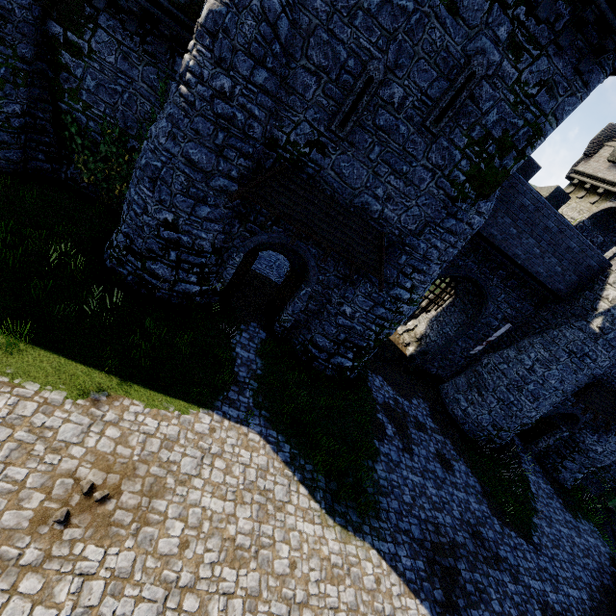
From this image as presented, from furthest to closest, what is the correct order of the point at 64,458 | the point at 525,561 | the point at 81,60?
the point at 525,561
the point at 81,60
the point at 64,458

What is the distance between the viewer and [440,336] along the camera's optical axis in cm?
2022

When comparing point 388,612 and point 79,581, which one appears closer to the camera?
point 79,581

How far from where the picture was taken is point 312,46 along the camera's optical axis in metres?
8.34

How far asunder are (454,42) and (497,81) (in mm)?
1688

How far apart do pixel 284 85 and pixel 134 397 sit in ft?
31.8

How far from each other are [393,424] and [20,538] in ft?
42.4

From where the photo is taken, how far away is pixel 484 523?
13320 millimetres

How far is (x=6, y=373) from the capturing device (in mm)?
7004

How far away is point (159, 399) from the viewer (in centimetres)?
868

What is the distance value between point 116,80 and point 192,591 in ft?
51.0

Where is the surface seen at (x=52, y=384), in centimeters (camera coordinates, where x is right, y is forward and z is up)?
(-613, 738, -183)

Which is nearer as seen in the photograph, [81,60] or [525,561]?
[81,60]

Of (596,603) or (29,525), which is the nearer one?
(29,525)

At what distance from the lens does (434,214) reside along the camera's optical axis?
11133 millimetres

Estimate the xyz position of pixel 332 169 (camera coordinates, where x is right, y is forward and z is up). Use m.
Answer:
(0.81, 10.20, 4.57)

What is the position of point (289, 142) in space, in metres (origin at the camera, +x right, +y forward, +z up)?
(-0.59, 9.70, 5.20)

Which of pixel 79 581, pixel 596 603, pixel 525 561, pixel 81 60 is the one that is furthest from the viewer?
pixel 596 603

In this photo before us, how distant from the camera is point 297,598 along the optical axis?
7160mm

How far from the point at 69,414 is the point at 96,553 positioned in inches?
117

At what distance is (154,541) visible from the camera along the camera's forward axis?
6.41 meters

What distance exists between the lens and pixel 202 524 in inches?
280

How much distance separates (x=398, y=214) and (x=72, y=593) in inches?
493
